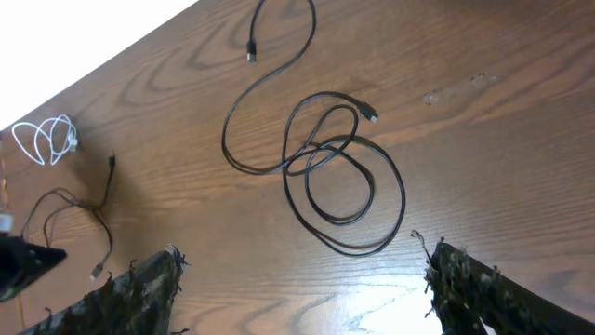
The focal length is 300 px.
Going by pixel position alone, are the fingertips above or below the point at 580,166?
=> In the image, the fingertips are below the point at 580,166.
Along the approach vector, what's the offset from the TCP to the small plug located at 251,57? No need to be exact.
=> Close to 17 inches.
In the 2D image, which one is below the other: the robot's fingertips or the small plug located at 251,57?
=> The robot's fingertips appear below the small plug located at 251,57 in the 2D image.
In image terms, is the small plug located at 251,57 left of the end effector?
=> yes
